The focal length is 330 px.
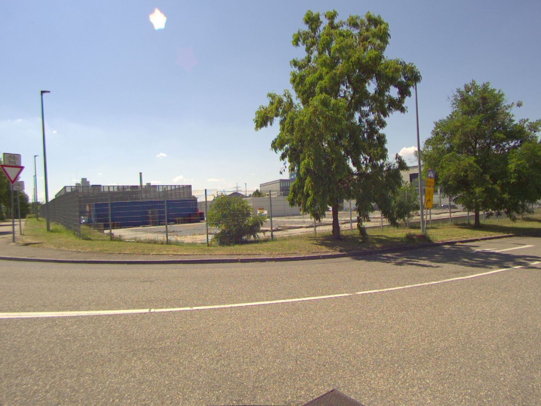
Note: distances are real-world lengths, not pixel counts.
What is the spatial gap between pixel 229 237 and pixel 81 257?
520 cm

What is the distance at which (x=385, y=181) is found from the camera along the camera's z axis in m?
13.8

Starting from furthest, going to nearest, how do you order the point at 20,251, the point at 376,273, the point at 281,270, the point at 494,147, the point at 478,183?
1. the point at 494,147
2. the point at 478,183
3. the point at 20,251
4. the point at 281,270
5. the point at 376,273

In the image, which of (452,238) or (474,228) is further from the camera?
(474,228)

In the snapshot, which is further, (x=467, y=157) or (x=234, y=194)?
(x=234, y=194)

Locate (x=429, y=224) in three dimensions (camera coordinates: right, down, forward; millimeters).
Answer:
(10604, 1370, 22818)

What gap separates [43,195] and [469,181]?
24.3 metres

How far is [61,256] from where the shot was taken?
34.2ft

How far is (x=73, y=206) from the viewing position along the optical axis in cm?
1420

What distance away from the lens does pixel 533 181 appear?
1841cm

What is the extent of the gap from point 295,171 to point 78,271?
8.16 m

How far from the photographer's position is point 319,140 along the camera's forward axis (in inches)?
452

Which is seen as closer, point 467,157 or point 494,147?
point 467,157

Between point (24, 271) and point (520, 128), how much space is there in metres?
25.2

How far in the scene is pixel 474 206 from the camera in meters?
20.3

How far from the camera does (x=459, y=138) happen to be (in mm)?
20990

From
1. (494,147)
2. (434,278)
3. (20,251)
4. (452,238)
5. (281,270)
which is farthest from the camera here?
(494,147)

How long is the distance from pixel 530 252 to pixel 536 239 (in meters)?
5.81

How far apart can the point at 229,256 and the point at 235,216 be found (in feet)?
11.5

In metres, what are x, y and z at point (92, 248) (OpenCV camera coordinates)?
(-6.74, 1.67, 12.27)

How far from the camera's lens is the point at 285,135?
11.7 metres

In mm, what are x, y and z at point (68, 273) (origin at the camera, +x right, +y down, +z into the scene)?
(-5353, 1797, 8509)

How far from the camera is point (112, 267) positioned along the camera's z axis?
8.69 m
